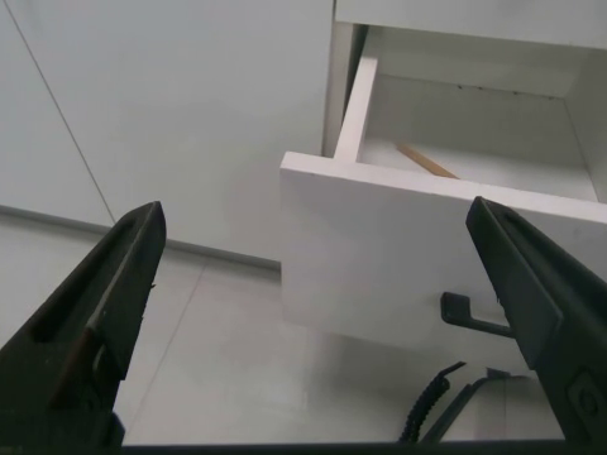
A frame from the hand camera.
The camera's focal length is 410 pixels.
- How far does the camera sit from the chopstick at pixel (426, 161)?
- ~50.4 centimetres.
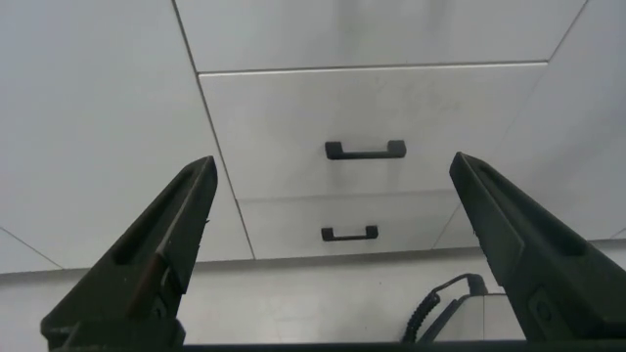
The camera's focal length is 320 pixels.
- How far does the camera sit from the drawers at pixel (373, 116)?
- ~35.2 centimetres.
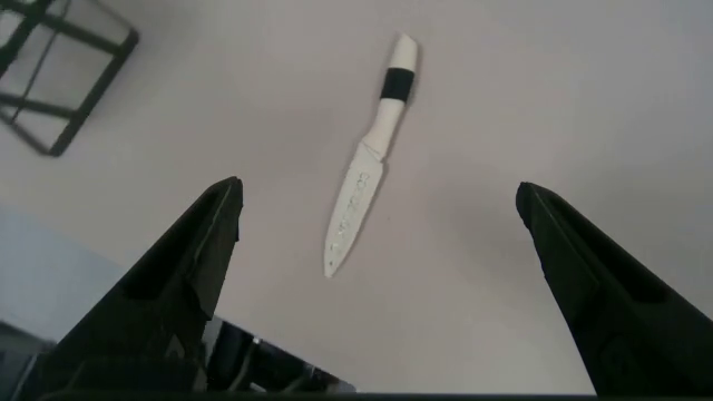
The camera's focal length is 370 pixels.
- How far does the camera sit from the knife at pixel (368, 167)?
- ~29.9 centimetres.
